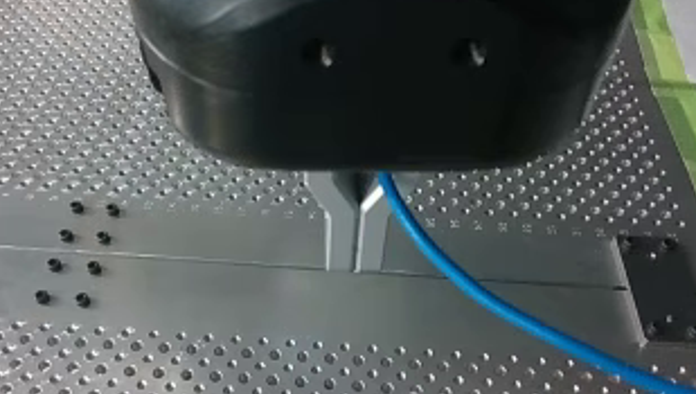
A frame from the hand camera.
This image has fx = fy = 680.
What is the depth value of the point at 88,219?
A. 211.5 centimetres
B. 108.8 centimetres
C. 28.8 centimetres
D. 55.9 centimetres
D. 55.9 centimetres
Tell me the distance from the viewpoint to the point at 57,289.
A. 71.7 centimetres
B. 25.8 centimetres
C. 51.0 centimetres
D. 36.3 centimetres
C. 51.0 centimetres
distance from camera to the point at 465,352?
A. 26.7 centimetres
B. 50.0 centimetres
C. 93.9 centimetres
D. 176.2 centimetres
B. 50.0 centimetres
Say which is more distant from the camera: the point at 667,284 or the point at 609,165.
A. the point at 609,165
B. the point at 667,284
A. the point at 609,165
